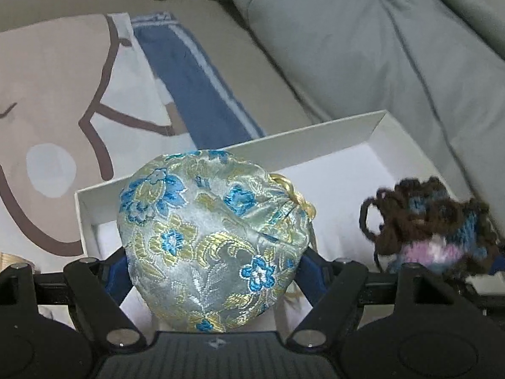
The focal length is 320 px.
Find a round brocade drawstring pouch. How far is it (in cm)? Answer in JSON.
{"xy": [212, 239], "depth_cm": 11.5}
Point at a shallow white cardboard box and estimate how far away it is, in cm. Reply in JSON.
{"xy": [326, 134], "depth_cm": 28.3}
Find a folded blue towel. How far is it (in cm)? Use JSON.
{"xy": [191, 87], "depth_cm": 33.8}
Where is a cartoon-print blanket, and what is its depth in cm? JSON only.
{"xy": [5, 117], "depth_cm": 27.2}
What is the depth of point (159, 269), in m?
0.11
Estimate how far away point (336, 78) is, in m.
0.34
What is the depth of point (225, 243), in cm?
11.4
